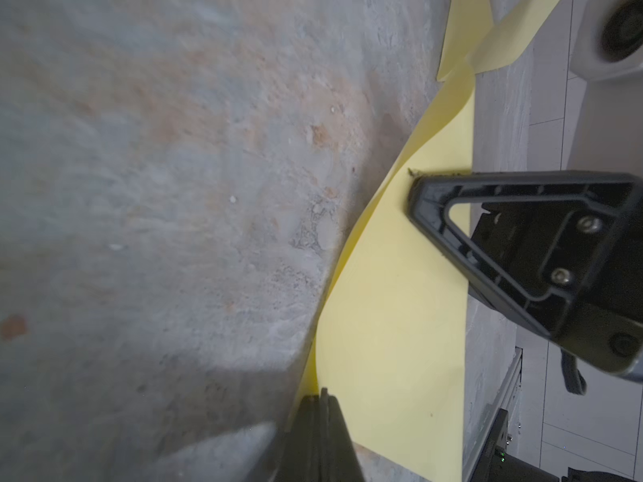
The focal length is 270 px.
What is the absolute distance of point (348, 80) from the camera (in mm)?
101

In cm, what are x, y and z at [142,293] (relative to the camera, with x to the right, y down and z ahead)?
(-3.7, 1.0, 5.6)

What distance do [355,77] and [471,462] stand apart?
0.366 m

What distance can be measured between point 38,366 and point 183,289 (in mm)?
25

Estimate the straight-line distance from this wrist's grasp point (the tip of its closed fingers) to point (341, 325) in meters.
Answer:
0.026

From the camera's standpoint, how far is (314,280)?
9.4 cm

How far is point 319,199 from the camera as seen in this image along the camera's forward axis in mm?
94

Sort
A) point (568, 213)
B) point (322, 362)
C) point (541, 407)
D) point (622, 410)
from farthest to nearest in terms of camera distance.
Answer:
point (541, 407), point (622, 410), point (568, 213), point (322, 362)

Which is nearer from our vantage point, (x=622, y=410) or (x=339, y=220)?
(x=339, y=220)

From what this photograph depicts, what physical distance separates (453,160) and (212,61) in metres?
0.110

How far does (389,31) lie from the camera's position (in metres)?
0.119

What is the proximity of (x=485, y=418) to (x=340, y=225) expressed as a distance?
1.214ft

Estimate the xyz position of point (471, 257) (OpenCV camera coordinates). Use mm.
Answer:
(66, 7, 118)

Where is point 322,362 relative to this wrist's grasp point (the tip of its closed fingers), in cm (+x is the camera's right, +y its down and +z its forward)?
(0.0, -1.3, 0.1)

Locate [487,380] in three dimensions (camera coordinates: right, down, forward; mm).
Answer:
(200, 157, 317)

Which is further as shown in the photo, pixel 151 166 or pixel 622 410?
pixel 622 410

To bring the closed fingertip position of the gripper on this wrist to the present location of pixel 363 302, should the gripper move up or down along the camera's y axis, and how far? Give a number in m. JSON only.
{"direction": "up", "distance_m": 0.030}

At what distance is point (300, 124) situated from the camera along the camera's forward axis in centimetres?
8.6

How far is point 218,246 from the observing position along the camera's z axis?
2.66 inches

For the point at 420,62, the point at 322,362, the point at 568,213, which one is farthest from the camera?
the point at 420,62

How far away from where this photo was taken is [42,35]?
4.6 centimetres

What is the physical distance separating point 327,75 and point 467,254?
0.290 feet

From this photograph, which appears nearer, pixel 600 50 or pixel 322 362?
pixel 322 362

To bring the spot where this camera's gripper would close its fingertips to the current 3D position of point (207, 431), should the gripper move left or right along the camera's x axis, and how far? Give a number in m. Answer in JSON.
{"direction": "left", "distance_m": 0.029}

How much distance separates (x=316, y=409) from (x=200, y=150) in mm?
76

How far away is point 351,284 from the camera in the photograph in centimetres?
10.3

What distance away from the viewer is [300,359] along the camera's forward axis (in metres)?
0.090
